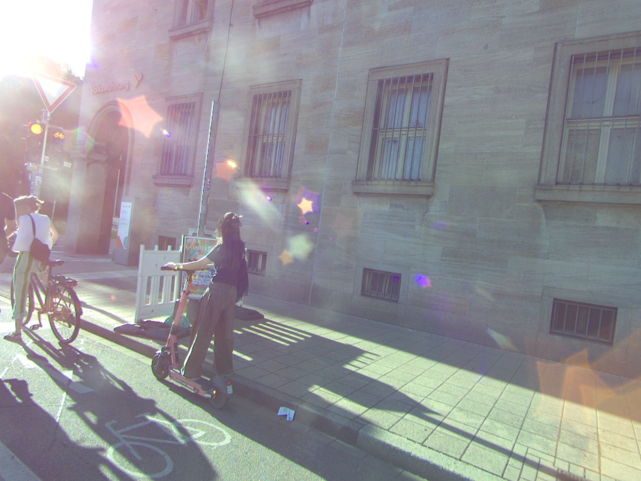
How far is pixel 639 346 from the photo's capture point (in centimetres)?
516

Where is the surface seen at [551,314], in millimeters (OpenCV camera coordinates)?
(3534, 1090, 5809)

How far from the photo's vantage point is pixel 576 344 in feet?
18.3

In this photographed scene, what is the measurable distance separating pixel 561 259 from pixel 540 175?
131 centimetres

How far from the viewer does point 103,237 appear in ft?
49.3

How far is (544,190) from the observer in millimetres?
5897

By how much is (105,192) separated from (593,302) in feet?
50.3

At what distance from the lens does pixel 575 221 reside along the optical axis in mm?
5714

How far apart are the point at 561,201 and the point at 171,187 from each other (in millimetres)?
9650

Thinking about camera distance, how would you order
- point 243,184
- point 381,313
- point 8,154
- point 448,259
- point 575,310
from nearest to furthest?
point 575,310 → point 448,259 → point 381,313 → point 243,184 → point 8,154

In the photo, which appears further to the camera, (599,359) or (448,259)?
(448,259)

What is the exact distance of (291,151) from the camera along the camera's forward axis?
8965 mm

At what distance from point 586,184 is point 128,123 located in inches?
491

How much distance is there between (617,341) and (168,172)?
11.1 meters

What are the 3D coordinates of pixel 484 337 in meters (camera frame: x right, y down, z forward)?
(2.71, 1.53, 6.31)

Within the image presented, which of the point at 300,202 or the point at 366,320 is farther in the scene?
the point at 300,202

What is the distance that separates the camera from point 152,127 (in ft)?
39.8

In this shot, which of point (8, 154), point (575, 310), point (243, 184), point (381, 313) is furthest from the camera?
point (8, 154)

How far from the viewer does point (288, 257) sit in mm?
8841

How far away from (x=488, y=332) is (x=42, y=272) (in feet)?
20.8

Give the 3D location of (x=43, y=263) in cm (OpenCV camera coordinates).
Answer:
(-332, 26, 499)

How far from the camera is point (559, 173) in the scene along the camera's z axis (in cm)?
602

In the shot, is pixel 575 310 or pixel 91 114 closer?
pixel 575 310
